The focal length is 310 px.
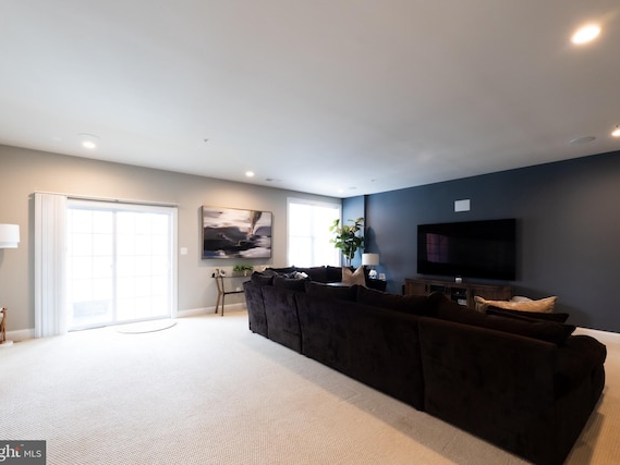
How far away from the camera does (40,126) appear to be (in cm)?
364

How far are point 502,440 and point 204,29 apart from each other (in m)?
3.25

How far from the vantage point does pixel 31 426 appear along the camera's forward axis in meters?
2.30

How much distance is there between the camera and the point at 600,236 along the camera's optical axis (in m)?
4.31

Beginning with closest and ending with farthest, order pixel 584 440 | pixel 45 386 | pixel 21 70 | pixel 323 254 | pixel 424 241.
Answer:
pixel 584 440 < pixel 21 70 < pixel 45 386 < pixel 424 241 < pixel 323 254

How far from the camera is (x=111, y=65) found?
7.79 feet

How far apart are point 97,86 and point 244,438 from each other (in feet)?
10.0

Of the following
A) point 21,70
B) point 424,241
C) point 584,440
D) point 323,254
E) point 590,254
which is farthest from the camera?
point 323,254

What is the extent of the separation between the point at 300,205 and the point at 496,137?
4674mm

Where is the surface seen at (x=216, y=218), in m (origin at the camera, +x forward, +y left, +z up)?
(6.14, 1.85, 0.28)

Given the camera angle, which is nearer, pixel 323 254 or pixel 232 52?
pixel 232 52

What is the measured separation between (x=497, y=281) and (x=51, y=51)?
6.40 m

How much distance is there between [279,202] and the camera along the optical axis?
281 inches

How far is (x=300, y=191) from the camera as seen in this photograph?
7.43 m

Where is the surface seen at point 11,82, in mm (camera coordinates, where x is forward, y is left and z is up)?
(2641, 2486, 1254)

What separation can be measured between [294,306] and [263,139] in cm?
214

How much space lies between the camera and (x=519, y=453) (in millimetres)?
1882

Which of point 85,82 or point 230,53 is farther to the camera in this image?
point 85,82

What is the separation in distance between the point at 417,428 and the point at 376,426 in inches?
11.7

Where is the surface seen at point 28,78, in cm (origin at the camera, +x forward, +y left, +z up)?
(259, 230, 126)

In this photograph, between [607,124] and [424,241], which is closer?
[607,124]

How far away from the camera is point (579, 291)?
14.7 feet

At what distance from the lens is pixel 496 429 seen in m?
1.97
